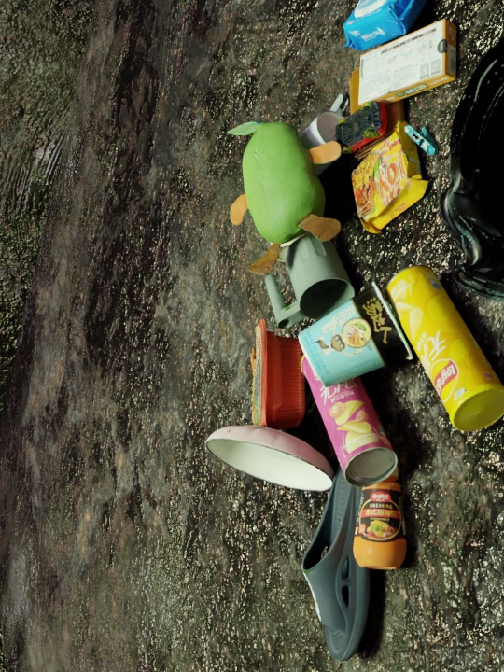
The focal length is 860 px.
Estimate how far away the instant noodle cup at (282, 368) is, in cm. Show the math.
Endpoints: (265, 321), (263, 426)
Actual size ≈ 15.9 cm
Apparent size = √((265 - 263)² + (426 - 321)²) = 105 px
Distance from the camera = focal length · actual size / apparent size = 860 · 15.9 / 105 = 130.2 cm
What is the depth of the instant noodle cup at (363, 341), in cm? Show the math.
Endpoints: (309, 363), (398, 319)
Actual size ≈ 12.6 cm
Apparent size = √((398 - 309)² + (363 - 319)²) = 99 px
Distance from the camera = focal length · actual size / apparent size = 860 · 12.6 / 99 = 109.5 cm
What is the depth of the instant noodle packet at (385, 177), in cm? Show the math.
Endpoints: (402, 121), (370, 232)
Actual size ≈ 15.8 cm
Apparent size = √((402 - 370)² + (232 - 121)²) = 116 px
Distance from the camera = focal length · actual size / apparent size = 860 · 15.8 / 116 = 117.1 cm
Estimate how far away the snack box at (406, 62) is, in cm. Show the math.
Endpoints: (357, 84), (457, 48)
Actual size ≈ 14.1 cm
Apparent size = √((457 - 357)² + (84 - 48)²) = 106 px
Distance from the camera = focal length · actual size / apparent size = 860 · 14.1 / 106 = 114.4 cm
